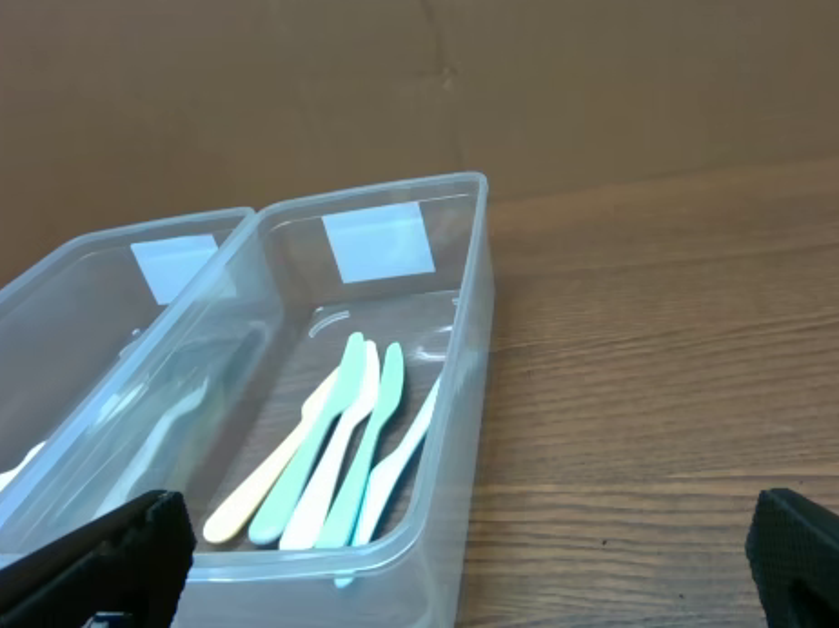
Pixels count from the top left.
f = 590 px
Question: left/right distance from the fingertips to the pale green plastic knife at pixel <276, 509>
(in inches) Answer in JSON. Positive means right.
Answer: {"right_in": -4.2}

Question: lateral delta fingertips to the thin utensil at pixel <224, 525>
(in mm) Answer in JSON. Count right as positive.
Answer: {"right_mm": -136}

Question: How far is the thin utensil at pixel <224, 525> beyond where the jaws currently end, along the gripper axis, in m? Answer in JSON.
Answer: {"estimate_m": 0.176}

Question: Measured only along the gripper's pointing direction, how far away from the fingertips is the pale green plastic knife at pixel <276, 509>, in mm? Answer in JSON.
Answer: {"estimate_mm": 181}

